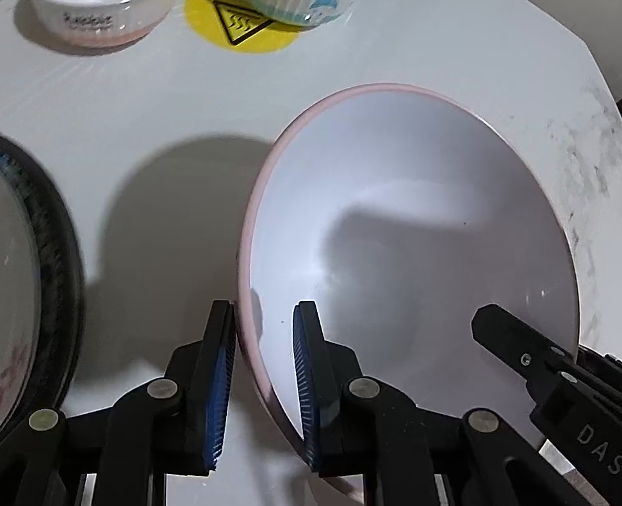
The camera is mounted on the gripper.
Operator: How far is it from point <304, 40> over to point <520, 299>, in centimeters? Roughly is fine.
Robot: 25cm
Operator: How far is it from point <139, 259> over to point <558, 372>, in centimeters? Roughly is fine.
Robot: 20cm
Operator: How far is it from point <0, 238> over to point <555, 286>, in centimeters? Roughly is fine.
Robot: 28cm
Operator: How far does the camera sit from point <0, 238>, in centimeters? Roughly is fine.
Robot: 16cm
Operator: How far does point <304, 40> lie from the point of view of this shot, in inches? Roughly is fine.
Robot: 11in
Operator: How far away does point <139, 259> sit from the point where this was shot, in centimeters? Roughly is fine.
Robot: 20cm
